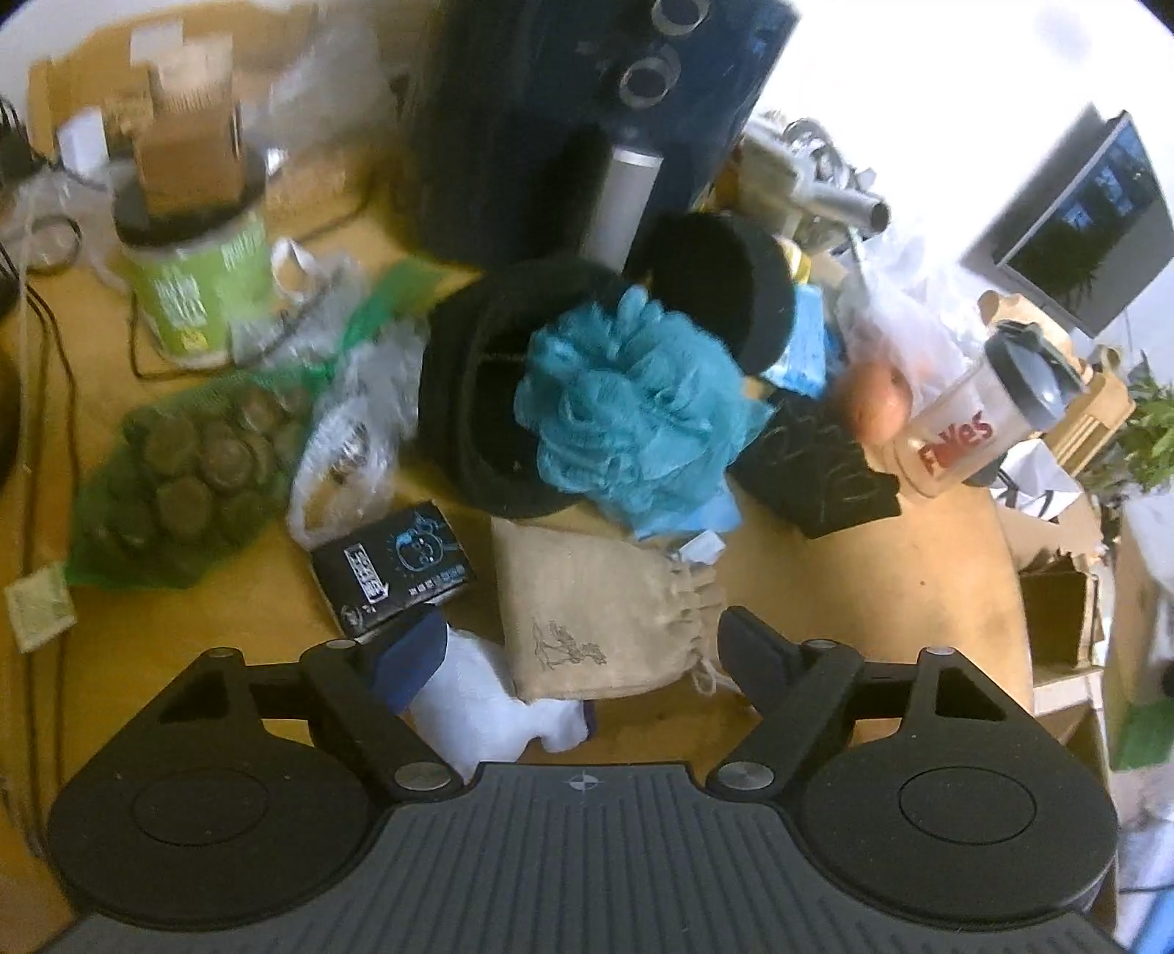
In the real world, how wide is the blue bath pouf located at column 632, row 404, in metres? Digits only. 0.124
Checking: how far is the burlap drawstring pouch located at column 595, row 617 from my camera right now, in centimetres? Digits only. 25.0
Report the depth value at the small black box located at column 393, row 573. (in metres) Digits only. 0.246
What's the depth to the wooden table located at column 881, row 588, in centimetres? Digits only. 38.1
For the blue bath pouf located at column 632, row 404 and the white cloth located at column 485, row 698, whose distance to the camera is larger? blue bath pouf
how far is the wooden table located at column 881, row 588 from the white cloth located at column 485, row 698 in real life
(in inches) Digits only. 12.8
